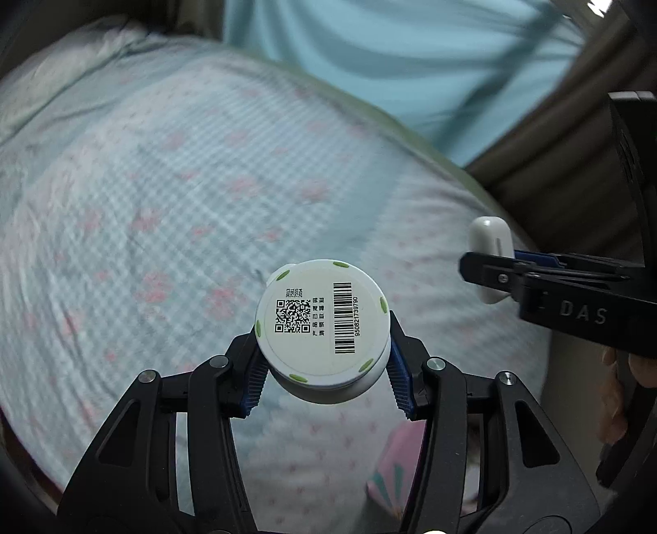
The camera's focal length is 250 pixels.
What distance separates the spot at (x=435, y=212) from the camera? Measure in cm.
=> About 50.6 cm from the camera.
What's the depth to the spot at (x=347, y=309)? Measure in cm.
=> It's about 8.5 cm away.
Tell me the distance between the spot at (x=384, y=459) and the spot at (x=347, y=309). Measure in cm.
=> Straight line: 33.1 cm.
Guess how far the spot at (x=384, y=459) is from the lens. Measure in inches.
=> About 10.3 in from the camera.
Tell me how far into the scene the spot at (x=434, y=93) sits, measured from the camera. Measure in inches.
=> I'd say 24.6 in.
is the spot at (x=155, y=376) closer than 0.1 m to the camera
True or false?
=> true
